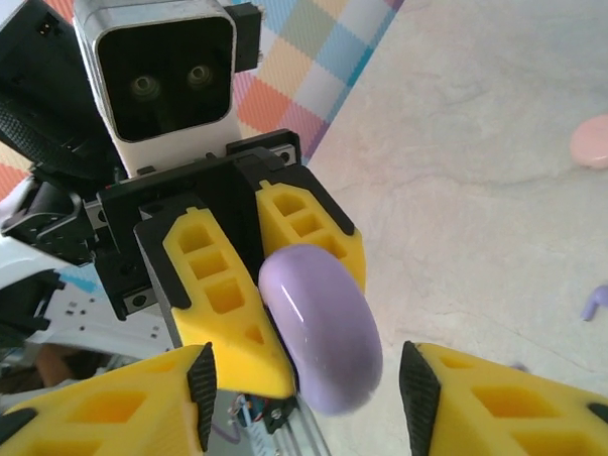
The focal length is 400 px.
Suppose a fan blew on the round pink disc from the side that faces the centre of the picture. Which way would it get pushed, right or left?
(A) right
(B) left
A
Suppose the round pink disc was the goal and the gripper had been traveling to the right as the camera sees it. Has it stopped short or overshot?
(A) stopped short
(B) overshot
A
